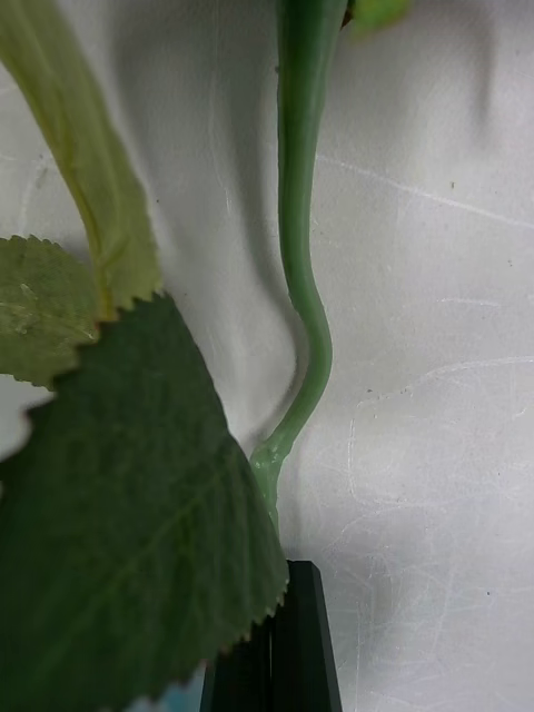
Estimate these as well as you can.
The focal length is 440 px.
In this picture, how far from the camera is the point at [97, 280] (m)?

0.078m

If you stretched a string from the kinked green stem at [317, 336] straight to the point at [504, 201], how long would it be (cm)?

4.1cm

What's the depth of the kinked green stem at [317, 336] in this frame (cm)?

8.5cm

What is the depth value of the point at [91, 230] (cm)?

7.5cm

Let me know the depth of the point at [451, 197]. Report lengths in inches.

3.0in

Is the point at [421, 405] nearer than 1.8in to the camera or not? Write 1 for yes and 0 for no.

0

